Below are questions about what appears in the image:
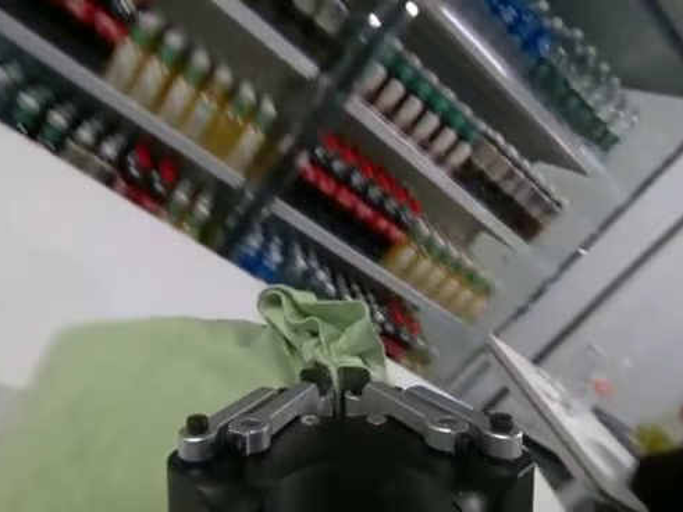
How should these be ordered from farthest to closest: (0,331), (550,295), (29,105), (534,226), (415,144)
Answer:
(550,295)
(534,226)
(415,144)
(29,105)
(0,331)

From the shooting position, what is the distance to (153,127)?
3.832 feet

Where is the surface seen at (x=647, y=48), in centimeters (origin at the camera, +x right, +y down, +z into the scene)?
(99.2, -67.6, 157.6)

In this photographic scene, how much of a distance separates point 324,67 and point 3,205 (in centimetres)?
96.8

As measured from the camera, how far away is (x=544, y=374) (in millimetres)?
1664

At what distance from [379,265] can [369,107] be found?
0.498m

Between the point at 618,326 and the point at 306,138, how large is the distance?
244.9 cm

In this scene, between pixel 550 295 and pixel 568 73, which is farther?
pixel 550 295

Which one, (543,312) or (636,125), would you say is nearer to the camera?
(636,125)

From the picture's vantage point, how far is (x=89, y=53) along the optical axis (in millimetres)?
1109

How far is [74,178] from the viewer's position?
507 mm

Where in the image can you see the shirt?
[313,327]

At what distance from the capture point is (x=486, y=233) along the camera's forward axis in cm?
195.6

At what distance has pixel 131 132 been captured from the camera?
1.354 meters

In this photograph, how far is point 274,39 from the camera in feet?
3.859

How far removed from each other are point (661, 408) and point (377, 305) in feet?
8.503

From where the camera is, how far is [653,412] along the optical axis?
315.3 centimetres

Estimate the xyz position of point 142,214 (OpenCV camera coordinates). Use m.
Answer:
(-0.249, -0.051, 0.556)
